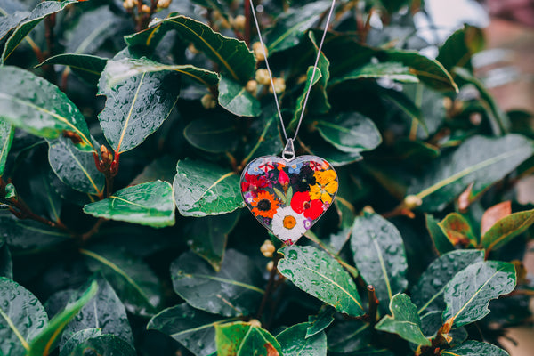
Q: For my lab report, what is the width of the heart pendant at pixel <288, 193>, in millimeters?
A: 41
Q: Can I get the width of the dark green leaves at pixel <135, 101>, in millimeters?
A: 33
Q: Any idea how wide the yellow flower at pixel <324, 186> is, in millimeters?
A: 12
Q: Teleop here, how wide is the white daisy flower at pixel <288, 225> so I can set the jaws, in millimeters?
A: 15
